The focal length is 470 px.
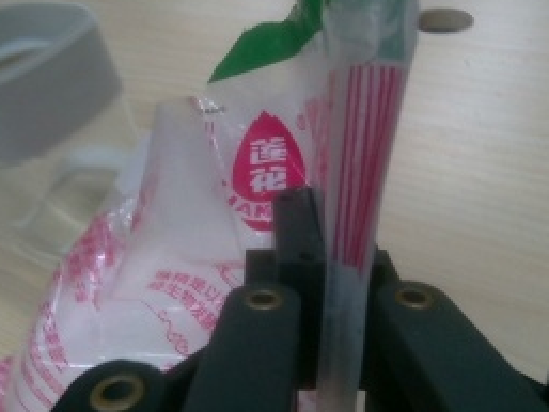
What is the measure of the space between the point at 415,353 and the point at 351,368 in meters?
0.02

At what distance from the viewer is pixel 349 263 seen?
0.08 metres

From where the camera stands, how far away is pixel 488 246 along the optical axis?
0.707 ft

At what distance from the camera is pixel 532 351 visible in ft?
0.59

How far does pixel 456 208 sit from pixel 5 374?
220 mm

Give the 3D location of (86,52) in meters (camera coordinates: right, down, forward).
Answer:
(-0.079, -0.065, 0.192)

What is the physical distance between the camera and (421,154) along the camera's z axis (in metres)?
0.27

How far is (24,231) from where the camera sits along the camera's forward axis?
23.9cm

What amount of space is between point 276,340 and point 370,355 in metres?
0.02

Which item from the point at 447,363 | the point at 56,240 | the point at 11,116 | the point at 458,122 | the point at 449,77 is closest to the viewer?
the point at 447,363

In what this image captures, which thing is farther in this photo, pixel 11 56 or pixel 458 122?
pixel 458 122

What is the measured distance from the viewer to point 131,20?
456 millimetres

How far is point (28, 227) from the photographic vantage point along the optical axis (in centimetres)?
23.2

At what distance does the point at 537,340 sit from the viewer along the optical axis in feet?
0.60

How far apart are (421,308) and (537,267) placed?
0.16m

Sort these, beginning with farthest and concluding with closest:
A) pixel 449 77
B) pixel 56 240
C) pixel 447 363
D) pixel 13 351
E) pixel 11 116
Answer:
pixel 449 77 > pixel 56 240 > pixel 13 351 > pixel 11 116 > pixel 447 363

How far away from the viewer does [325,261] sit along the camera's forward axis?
0.08m

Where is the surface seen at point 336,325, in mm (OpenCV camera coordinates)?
(10, 20, 78)

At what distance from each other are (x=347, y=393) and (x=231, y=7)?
440mm

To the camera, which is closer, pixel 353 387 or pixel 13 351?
pixel 353 387

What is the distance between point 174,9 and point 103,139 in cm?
30.0

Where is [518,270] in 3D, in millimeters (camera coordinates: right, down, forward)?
(106, 28, 205)

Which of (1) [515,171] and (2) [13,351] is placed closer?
(2) [13,351]
